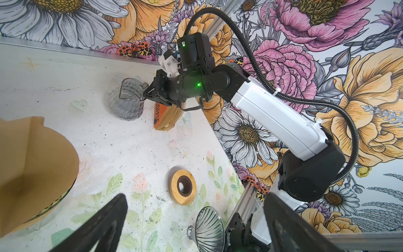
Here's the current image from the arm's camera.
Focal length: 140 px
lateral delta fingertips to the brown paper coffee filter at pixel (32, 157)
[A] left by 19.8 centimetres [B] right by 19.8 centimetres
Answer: A
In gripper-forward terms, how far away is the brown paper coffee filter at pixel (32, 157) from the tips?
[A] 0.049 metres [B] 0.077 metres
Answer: B
